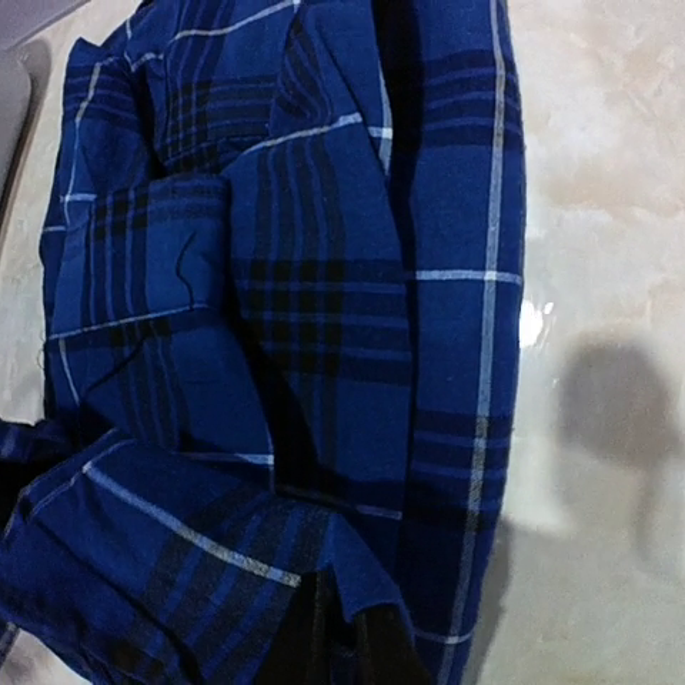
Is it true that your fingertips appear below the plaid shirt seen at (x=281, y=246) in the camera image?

yes

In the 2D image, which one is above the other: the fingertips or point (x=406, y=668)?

the fingertips

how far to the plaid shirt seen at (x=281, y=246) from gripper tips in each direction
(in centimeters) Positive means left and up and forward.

(1.8, 4.8, 9.8)

